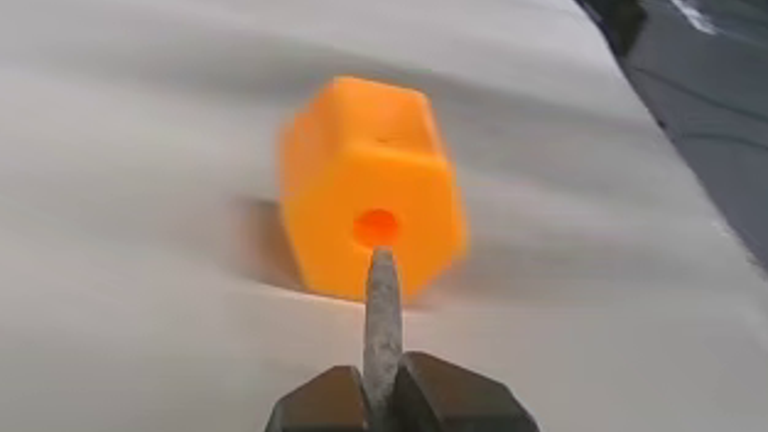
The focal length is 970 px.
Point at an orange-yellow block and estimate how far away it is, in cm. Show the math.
Pixel: (369, 190)
Opposite edges: (277, 192), (456, 184)
Size in the image = sqrt((456 - 277)**2 + (192 - 184)**2) = 179 px
Physical size ~ 3.0 cm
Distance from the camera = focal length * physical size / size in the image = 970 * 3.0 / 179 = 16.3 cm
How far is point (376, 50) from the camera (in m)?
0.280
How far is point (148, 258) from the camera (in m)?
0.162
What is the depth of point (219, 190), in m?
0.187
